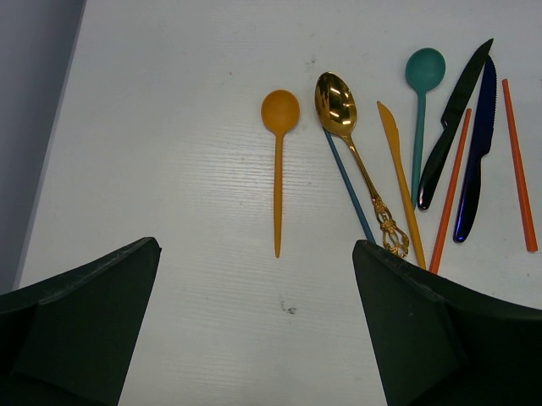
If the gripper swept sideways toward the gold spoon located at (334, 101), which of its sides, right or left, would the gripper reach last, as seen from the camera?
Answer:
Right
Suppose wrapping paper unrolled sideways across the frame reached the teal spoon located at (426, 65) first and the thin orange handle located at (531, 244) second. Which edge, left or right, did it start at?
Answer:
Left
Which appears later when sweeping across the photo from right to left, the orange spoon located at (281, 105) or the thin orange handle?
Answer:
The orange spoon
Which of the thin orange handle or the gold spoon located at (334, 101) leaves more empty space between itself and the top of the image?
Answer:
The thin orange handle
Suppose someone rolled the teal spoon located at (426, 65) directly at the gold spoon located at (334, 101). Would it head toward the left or right of the photo?
Answer:
Left
